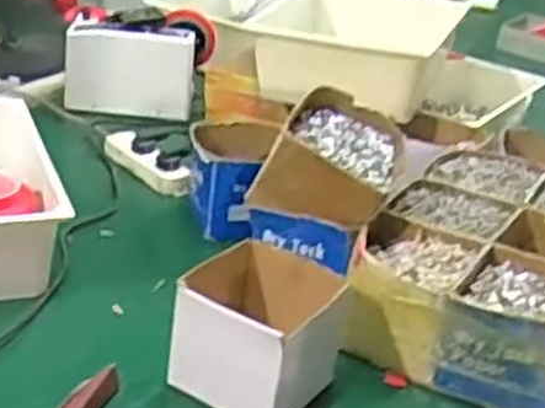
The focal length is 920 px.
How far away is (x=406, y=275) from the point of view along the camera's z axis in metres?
0.97

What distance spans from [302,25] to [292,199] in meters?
0.70

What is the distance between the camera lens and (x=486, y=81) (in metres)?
1.74

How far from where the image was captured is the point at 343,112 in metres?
1.10

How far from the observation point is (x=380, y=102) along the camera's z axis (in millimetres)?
1317

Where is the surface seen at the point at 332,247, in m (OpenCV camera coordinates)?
(0.068, 0.049, 1.040)

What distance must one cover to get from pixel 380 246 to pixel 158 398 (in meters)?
0.30

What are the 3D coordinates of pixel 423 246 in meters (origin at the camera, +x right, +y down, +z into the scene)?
(0.169, 0.048, 1.029)

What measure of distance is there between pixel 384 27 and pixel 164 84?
0.40 meters

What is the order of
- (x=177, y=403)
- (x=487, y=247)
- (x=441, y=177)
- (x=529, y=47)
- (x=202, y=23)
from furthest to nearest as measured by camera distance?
1. (x=529, y=47)
2. (x=202, y=23)
3. (x=441, y=177)
4. (x=487, y=247)
5. (x=177, y=403)

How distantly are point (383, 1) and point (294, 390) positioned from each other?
0.93m

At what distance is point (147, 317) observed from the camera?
101.2 cm

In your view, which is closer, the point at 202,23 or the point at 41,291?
the point at 41,291

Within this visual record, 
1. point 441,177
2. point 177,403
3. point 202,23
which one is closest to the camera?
point 177,403

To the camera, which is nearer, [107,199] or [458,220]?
[458,220]

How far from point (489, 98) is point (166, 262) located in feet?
2.79

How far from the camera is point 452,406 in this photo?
0.96 m

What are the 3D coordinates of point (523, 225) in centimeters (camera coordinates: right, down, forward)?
(31.1, 2.7, 114.1)

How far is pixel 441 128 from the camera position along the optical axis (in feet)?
4.64

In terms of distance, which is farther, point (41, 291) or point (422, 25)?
point (422, 25)

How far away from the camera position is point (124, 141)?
1.38 m

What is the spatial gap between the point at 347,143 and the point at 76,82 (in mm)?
643

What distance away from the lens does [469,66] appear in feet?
5.67
